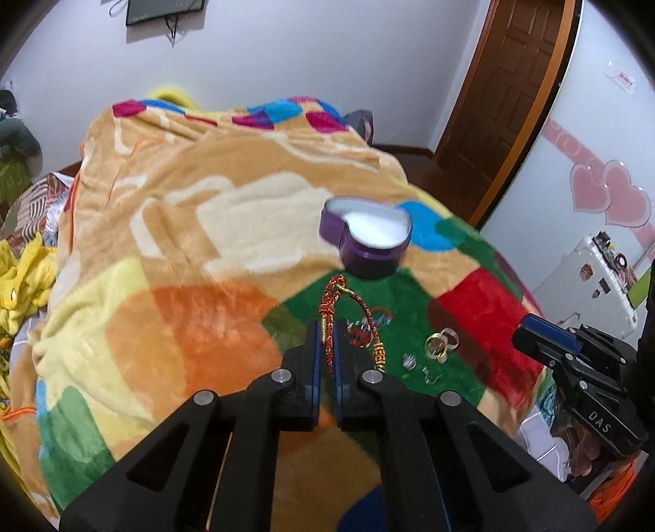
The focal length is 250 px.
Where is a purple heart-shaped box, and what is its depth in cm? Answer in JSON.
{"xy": [371, 233], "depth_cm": 23.1}
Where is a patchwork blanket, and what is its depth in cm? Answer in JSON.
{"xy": [192, 181], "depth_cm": 28.0}
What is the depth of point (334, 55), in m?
1.079
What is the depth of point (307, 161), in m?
0.355
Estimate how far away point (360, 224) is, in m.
0.241
